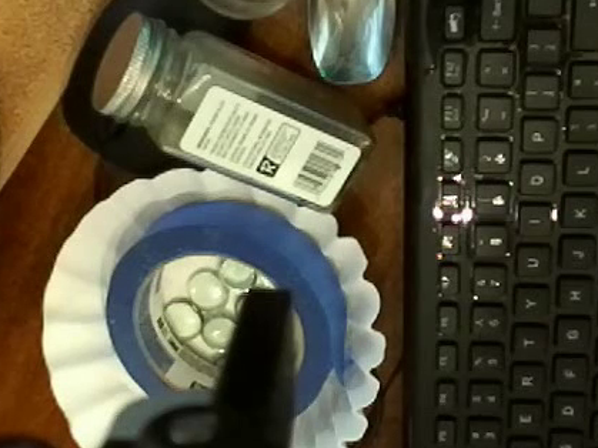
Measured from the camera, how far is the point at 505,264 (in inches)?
17.72

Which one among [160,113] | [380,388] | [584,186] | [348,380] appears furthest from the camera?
[380,388]

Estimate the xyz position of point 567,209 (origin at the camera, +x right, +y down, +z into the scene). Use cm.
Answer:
(11.4, -0.6, 43.8)

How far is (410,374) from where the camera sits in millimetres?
478

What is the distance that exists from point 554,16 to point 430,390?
0.576ft

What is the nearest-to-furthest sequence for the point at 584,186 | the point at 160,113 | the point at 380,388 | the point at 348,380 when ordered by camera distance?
the point at 160,113 < the point at 584,186 < the point at 348,380 < the point at 380,388

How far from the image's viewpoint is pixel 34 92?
0.485 metres

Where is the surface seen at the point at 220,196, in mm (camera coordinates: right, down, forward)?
(-34, -12, 466)

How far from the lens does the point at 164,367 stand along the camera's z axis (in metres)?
0.495

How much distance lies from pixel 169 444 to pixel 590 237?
355mm

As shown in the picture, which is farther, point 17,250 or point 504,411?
point 17,250

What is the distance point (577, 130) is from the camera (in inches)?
16.78

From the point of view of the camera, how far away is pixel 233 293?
49.8 centimetres

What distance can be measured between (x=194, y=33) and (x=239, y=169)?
58mm

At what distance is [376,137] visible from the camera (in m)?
0.458

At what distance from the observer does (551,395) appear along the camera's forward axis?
1.533 ft

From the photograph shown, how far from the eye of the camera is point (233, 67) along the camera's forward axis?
41.6cm

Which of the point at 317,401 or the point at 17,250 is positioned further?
the point at 17,250

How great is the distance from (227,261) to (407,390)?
0.103 metres

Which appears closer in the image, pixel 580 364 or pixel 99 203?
pixel 580 364

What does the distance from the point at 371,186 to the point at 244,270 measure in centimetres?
7.5

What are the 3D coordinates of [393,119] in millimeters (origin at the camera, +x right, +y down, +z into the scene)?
(41, -46, 454)

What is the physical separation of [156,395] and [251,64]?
0.551 ft
